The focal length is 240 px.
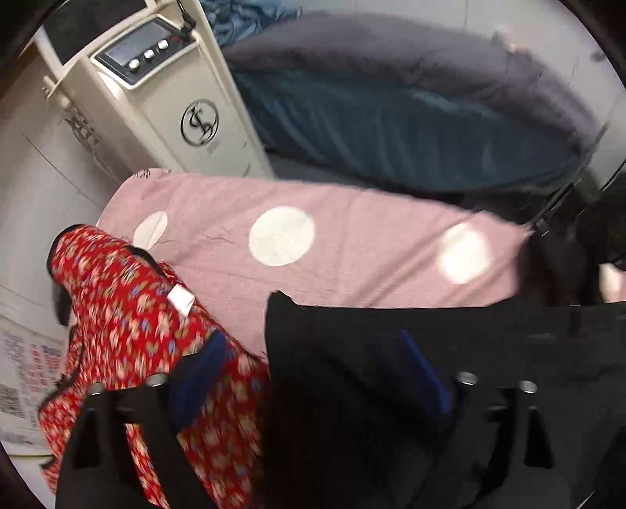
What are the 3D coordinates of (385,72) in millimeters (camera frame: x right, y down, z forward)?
(207, -537, 504)

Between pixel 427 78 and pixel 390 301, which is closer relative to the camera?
pixel 390 301

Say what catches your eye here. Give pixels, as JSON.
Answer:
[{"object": "pink spotted cover", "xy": [352, 219]}, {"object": "red floral garment", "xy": [137, 313]}]

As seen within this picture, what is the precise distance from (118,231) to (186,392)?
0.383 metres

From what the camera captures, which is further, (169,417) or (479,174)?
(479,174)

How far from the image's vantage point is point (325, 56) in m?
0.555

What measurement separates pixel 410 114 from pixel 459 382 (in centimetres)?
75.4

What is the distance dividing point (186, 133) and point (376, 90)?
0.573 m

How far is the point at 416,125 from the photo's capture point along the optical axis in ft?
2.004

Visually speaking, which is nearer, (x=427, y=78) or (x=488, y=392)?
(x=488, y=392)

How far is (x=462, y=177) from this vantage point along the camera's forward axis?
0.670 m

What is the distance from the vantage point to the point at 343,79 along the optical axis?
604 millimetres

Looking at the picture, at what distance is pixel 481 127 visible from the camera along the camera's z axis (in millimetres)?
466

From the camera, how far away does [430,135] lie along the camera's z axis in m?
0.613

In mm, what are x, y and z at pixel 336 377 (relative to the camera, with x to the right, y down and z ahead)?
(17, 78, 150)

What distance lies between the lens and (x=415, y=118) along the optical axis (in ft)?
1.935

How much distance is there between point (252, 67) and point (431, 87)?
2.244 ft

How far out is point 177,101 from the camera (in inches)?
18.06
